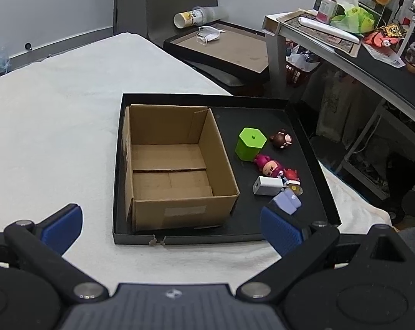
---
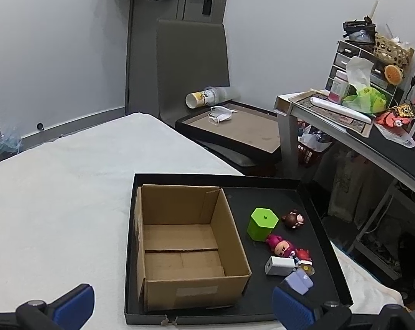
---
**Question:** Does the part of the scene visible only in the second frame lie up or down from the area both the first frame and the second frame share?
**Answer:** up

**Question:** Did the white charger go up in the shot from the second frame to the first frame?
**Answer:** yes

